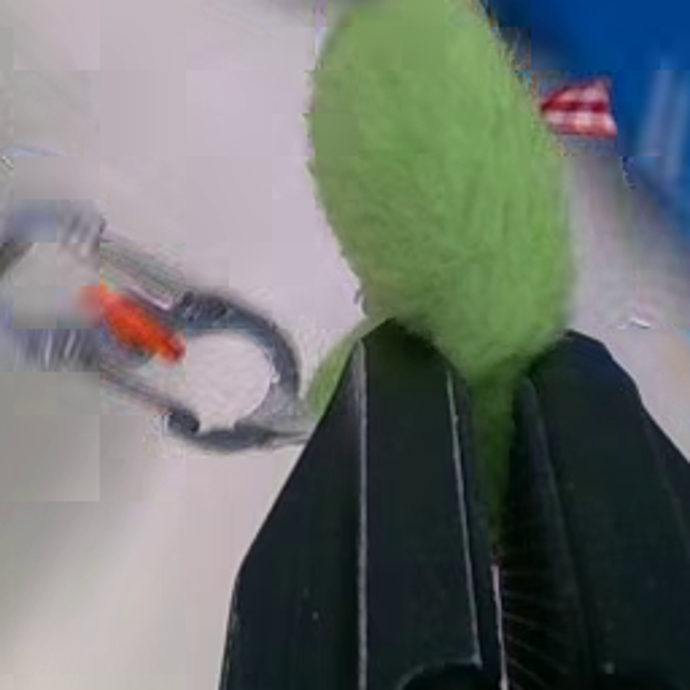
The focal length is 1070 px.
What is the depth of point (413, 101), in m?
0.085
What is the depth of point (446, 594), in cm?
6.3
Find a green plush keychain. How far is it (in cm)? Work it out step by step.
Position in the image: (440, 179)
Edges: (352, 269), (566, 179)
Apparent size = √((566 − 352)² + (269 − 179)²) = 232 px
Physical size ≈ 1.9 cm
Distance = focal length × physical size ÷ apparent size = 1070 × 1.9 ÷ 232 = 8.8 cm
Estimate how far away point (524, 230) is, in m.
0.083
